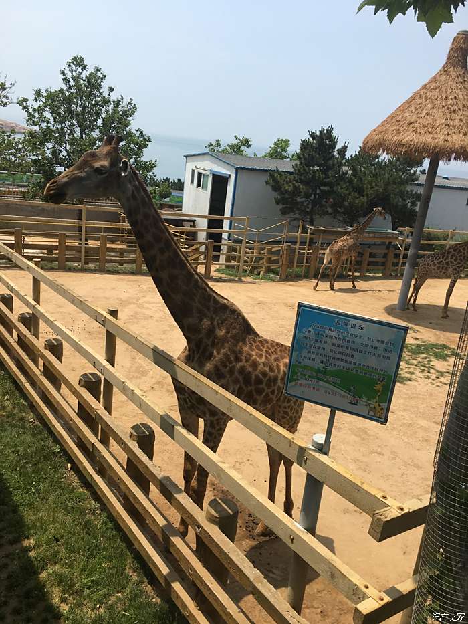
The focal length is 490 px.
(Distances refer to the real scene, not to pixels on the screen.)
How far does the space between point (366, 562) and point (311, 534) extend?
2.09 meters

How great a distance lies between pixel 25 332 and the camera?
5180 mm

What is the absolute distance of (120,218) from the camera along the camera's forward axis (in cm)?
1927

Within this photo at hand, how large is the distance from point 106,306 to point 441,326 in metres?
7.42

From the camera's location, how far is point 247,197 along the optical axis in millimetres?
19625

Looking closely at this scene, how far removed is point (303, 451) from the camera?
199 centimetres

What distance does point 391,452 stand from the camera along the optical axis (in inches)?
216

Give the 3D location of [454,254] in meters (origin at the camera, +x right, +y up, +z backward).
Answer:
(5.32, 1.39, -11.73)

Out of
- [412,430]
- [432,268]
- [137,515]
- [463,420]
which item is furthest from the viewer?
[432,268]

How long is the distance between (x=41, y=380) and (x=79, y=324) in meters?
3.52

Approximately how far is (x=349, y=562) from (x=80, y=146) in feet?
69.3

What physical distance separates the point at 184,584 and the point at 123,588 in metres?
0.41

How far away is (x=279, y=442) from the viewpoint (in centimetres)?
214

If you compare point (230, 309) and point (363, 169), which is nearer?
point (230, 309)

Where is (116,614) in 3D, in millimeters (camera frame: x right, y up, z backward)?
(-701, -1809, -2902)

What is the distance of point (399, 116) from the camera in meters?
11.5

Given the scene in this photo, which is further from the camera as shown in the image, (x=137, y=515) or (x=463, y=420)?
(x=137, y=515)

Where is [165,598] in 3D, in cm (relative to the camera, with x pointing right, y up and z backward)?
(-43, -179, -304)

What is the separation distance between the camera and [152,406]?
2.98m

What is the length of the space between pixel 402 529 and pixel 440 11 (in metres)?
2.16

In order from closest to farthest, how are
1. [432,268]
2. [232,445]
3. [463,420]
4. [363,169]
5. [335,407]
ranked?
[463,420]
[335,407]
[232,445]
[432,268]
[363,169]

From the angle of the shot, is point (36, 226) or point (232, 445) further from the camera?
point (36, 226)

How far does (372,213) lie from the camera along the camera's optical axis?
44.6 feet
